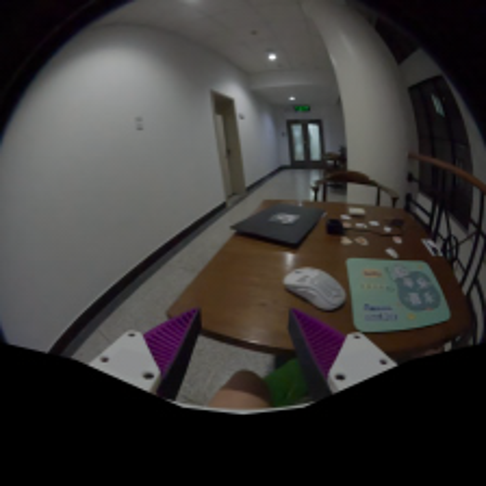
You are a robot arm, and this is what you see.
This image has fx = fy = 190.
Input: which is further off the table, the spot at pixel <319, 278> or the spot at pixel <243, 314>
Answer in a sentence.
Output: The spot at pixel <319, 278> is higher.
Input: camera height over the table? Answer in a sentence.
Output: It's 25.6 cm up.
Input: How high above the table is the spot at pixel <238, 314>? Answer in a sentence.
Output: Its height is 0.0 cm.
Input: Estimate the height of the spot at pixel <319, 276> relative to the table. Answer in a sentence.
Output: Its height is 3.8 cm.
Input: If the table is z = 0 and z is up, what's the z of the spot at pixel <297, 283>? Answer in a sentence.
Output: Its height is 3.0 cm.
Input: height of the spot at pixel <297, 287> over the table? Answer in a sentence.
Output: Its height is 2.4 cm.
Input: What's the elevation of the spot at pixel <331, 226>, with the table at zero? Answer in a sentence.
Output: It's 2.1 cm up.
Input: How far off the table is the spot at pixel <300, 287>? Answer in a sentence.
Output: Its height is 2.7 cm.
